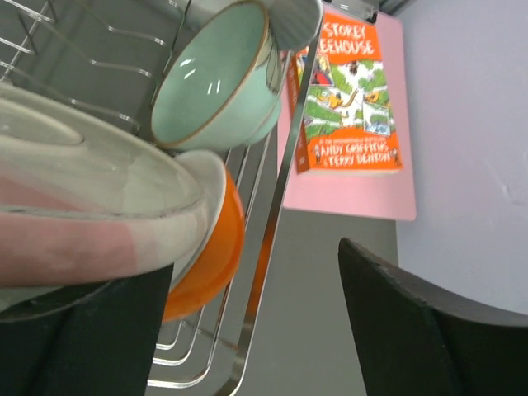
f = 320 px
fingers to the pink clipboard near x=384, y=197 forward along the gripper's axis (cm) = 19
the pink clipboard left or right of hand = right
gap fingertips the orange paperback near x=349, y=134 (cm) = 26
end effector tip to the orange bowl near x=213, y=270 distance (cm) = 4
